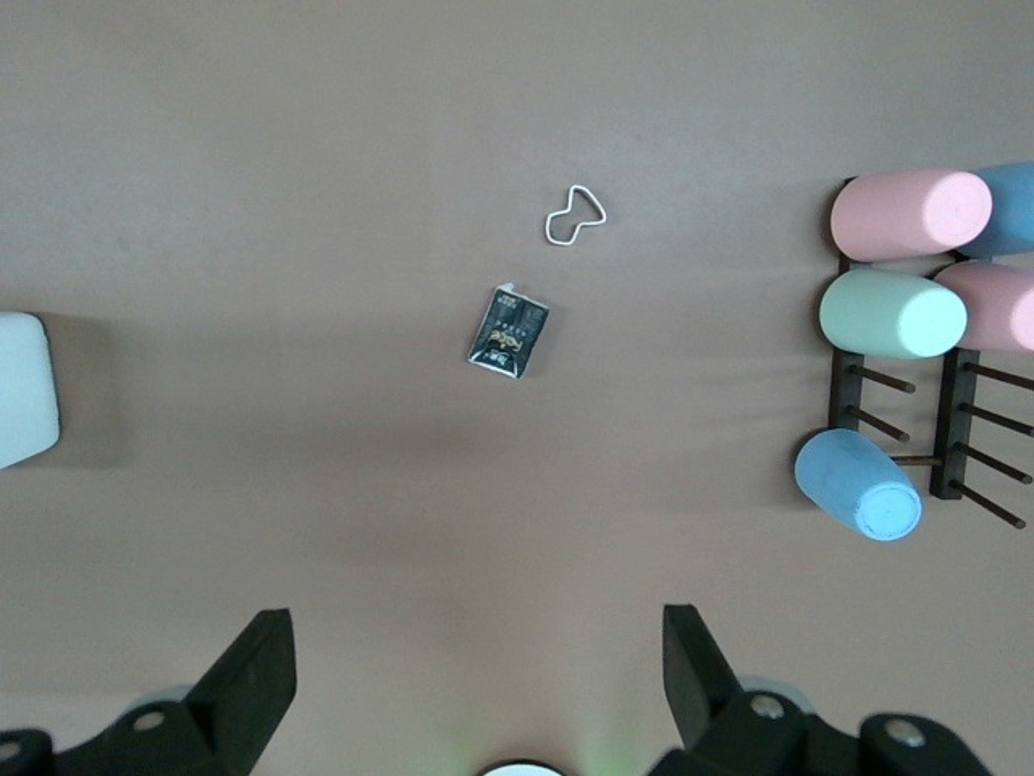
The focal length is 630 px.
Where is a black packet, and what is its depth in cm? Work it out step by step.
Pixel: (514, 319)
Edge pixels: (493, 370), (524, 296)
Size in pixels = √((524 − 493)² + (370 − 296)²) = 80 px
Actual size ≈ 7.7 cm
Distance = focal length × actual size ÷ size in pixels = 630 × 7.7 ÷ 80 = 60.6 cm
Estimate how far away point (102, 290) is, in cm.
61.2
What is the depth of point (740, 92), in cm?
55.3
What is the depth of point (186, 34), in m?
0.558
